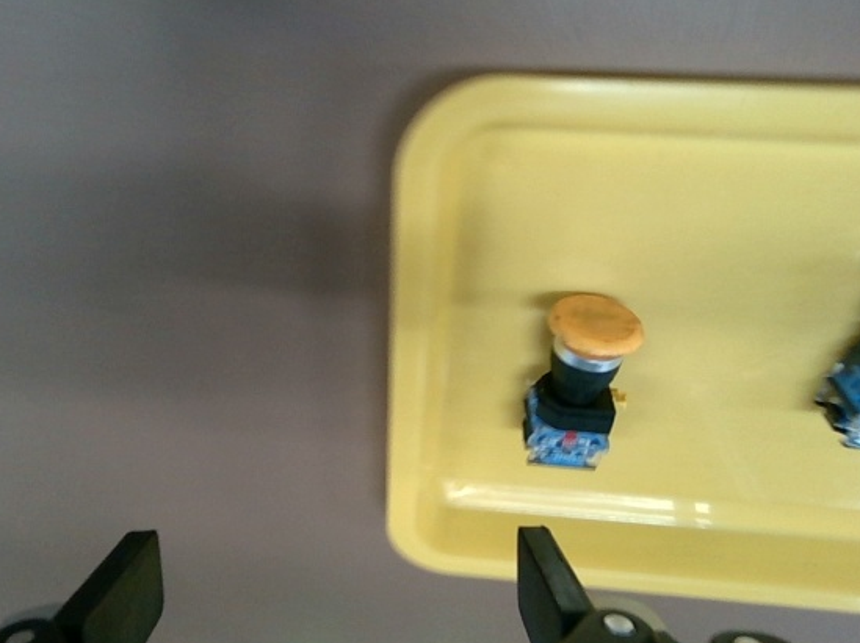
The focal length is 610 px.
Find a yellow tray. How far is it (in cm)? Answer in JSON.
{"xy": [752, 222], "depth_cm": 24.0}
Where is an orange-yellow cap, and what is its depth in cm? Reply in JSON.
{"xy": [596, 323], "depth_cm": 25.0}
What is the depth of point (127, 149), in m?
0.251
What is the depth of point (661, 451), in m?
0.311
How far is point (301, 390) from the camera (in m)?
0.313
